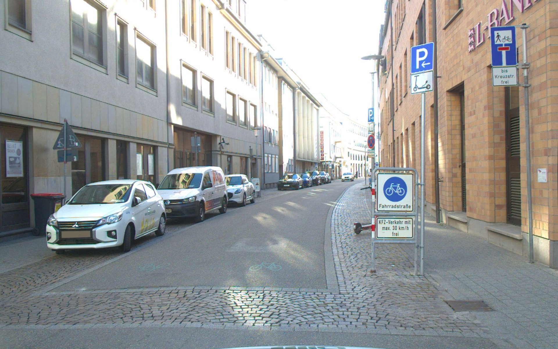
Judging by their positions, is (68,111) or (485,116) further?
(68,111)

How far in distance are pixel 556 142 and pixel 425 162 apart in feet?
37.9

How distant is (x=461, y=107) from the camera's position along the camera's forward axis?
12.8m

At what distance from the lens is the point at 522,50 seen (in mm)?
8177

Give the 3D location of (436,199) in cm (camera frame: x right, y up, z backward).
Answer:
(515, -89, -1586)

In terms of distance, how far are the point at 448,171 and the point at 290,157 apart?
43022mm

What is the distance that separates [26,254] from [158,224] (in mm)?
3121

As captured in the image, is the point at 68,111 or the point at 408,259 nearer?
the point at 408,259

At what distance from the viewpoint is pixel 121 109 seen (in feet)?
57.7

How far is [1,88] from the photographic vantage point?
11.2 metres

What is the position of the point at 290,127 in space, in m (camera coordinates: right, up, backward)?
(0.85, 5.04, -56.47)

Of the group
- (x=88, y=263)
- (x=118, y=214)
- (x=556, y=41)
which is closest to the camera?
(x=556, y=41)

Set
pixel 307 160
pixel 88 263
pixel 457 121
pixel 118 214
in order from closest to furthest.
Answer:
pixel 88 263
pixel 118 214
pixel 457 121
pixel 307 160

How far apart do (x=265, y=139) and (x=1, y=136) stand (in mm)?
33332

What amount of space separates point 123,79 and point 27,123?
6.23 meters

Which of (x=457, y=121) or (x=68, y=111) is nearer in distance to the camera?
(x=457, y=121)

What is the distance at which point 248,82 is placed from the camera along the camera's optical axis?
3824cm

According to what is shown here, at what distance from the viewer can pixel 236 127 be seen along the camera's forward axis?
34.8 m

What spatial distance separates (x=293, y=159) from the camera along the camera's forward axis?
2279 inches

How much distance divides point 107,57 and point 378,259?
12.6 meters

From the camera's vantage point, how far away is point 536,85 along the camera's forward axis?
7794 mm

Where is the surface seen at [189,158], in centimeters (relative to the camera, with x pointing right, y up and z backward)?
(-531, 70, -2661)

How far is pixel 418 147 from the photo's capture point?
19569 mm
